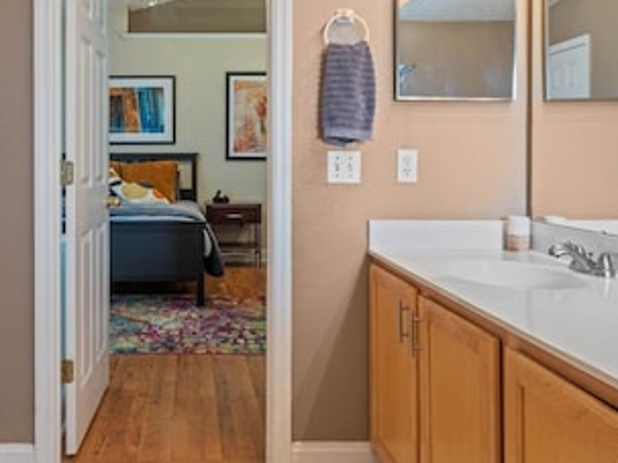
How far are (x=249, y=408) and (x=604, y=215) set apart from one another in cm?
170

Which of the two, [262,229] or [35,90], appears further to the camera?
[262,229]

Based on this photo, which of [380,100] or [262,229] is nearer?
[380,100]

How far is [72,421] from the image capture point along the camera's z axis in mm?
2376

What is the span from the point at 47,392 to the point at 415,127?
163 centimetres

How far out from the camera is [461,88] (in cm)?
234

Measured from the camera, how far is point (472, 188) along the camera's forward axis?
2402 mm

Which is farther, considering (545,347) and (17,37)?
(17,37)

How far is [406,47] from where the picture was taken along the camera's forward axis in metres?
2.28

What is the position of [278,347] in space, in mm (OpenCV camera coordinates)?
(-124, 411, 2319)

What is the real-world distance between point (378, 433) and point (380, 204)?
0.78 m

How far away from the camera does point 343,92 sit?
217 centimetres

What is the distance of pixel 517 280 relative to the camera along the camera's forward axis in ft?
6.86

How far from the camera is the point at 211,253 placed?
16.3 feet

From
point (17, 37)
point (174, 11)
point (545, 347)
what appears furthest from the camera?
point (174, 11)

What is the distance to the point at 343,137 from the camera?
219 centimetres

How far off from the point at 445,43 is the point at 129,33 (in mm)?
5088

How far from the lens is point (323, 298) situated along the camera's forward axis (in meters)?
2.34

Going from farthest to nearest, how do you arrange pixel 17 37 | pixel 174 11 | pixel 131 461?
pixel 174 11, pixel 131 461, pixel 17 37

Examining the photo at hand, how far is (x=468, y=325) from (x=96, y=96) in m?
1.91

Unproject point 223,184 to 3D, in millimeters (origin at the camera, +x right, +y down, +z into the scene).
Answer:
(-964, -526, 6852)

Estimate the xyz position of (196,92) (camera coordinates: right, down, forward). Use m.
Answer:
(-1.24, -1.54, 6.70)

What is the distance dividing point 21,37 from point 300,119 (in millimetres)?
1053
